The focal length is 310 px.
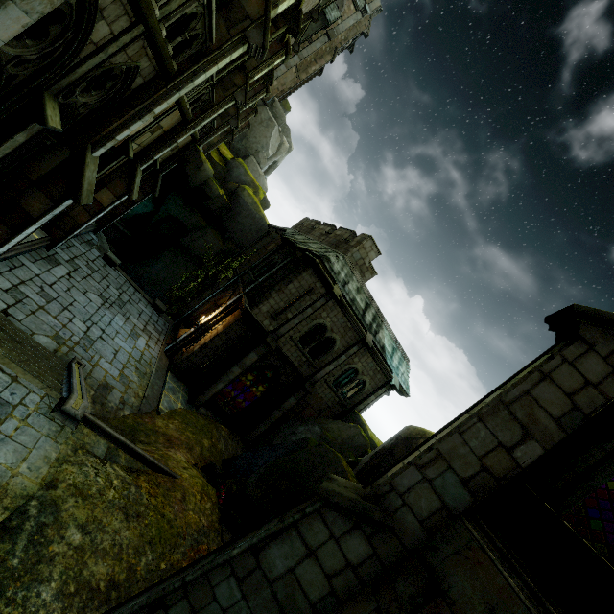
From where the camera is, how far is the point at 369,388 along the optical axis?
769 inches

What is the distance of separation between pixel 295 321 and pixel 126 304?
9507mm

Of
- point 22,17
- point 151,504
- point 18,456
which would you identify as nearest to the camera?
point 22,17

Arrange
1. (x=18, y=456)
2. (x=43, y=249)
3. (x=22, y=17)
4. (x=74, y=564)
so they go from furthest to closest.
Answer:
1. (x=43, y=249)
2. (x=18, y=456)
3. (x=74, y=564)
4. (x=22, y=17)

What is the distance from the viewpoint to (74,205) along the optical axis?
13.6 metres

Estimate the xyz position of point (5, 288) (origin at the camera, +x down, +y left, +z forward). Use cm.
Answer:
(-64, 1035, 1053)

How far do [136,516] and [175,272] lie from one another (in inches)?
807

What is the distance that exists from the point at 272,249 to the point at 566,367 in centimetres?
1876

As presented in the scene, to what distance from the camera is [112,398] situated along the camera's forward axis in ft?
38.1

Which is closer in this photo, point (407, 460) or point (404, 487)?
point (404, 487)

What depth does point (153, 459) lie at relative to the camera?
823cm

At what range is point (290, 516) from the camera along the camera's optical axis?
162 inches

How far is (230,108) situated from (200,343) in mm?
14516

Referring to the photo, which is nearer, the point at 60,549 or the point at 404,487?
the point at 404,487

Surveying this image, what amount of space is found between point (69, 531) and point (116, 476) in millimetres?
1471

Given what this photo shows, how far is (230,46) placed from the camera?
851 cm

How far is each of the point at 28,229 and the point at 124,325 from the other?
756 cm

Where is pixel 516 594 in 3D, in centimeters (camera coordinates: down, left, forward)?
(287, -210, 307)

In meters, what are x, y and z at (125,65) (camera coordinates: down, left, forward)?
(-5.35, 4.03, 6.80)

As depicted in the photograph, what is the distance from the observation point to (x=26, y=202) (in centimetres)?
841

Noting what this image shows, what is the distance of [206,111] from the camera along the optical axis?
13.7 meters

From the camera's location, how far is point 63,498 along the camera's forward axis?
18.5 feet

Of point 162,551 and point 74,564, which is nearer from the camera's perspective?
point 74,564
